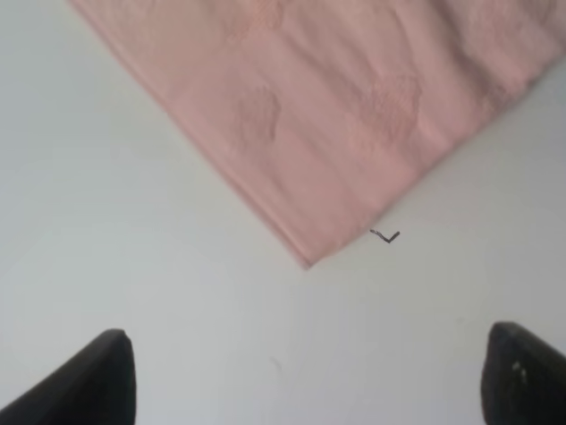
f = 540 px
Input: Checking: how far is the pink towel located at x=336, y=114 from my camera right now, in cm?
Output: about 27.4 centimetres
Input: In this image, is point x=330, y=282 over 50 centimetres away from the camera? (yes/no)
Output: no
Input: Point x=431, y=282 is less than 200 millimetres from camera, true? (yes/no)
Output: no
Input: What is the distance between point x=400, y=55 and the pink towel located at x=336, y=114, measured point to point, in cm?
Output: about 4.1 centimetres
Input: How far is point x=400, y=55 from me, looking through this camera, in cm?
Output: about 26.6 centimetres
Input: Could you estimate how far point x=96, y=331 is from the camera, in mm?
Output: about 312 millimetres
